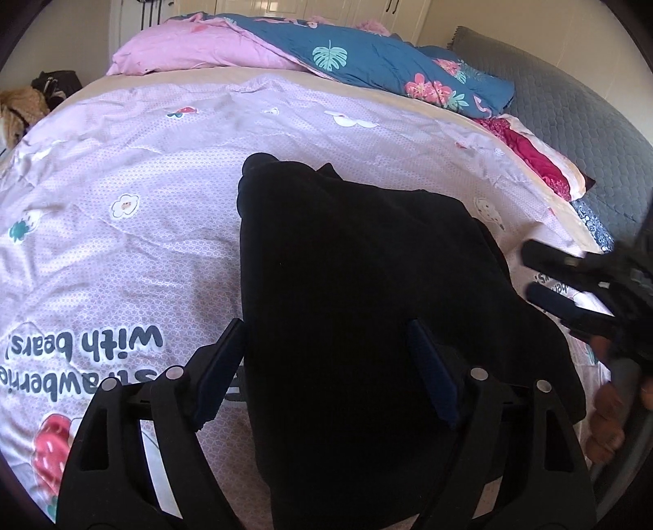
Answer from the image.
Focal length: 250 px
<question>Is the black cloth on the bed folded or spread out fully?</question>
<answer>Folded</answer>
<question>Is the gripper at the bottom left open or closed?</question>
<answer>Open</answer>
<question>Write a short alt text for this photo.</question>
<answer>Grippers reach toward a black garment lying on a bed with a pale lilac printed cover.</answer>
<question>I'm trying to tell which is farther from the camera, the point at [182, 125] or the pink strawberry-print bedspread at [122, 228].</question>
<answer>The point at [182, 125].</answer>
